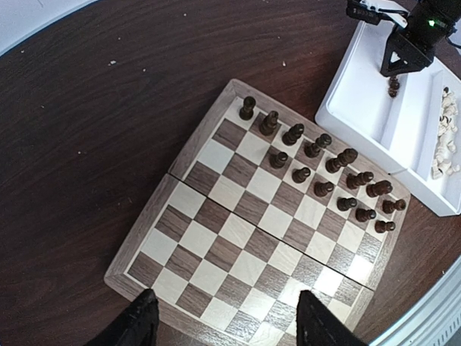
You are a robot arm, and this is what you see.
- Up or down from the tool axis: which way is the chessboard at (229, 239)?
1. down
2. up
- 1. down
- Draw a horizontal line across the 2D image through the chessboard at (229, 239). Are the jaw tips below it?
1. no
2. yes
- 2. yes
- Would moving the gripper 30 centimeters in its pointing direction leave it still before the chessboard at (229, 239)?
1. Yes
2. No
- 2. No
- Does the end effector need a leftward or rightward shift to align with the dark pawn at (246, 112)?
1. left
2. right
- 2. right
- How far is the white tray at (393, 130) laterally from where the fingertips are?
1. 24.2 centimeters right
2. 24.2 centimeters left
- 1. 24.2 centimeters right
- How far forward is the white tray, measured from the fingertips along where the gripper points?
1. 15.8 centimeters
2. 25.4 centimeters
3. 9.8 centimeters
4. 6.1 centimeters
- 2. 25.4 centimeters
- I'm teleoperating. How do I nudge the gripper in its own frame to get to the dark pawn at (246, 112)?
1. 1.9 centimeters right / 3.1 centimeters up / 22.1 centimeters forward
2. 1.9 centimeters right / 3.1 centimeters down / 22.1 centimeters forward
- 1. 1.9 centimeters right / 3.1 centimeters up / 22.1 centimeters forward
